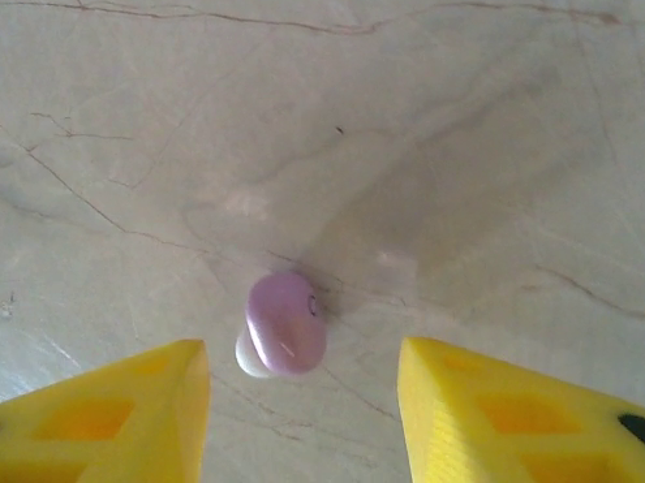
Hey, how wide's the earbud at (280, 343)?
The real width of the earbud at (280, 343) is roughly 16 mm.

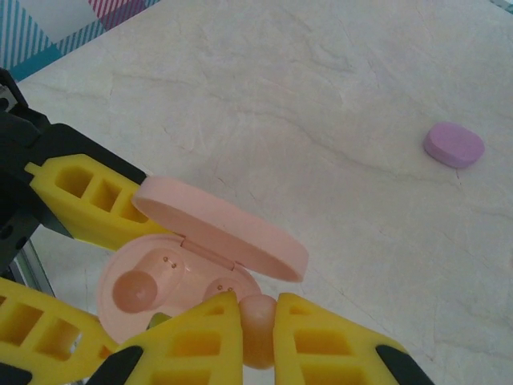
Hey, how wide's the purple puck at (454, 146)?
The real width of the purple puck at (454, 146) is roughly 57 mm.

